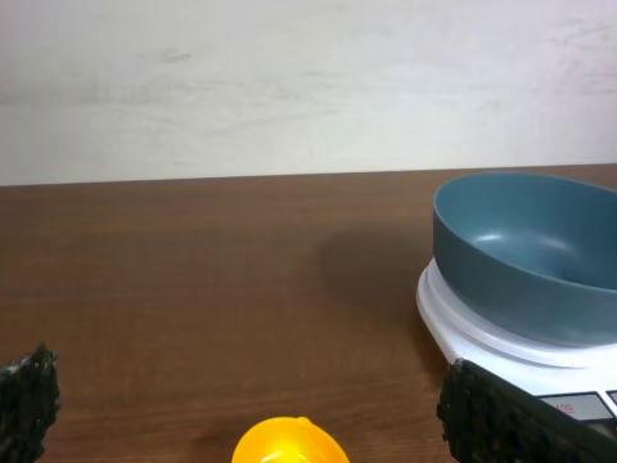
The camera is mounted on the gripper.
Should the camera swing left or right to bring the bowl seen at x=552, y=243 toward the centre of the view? Right.
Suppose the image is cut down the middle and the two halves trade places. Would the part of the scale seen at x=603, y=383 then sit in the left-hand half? Yes.
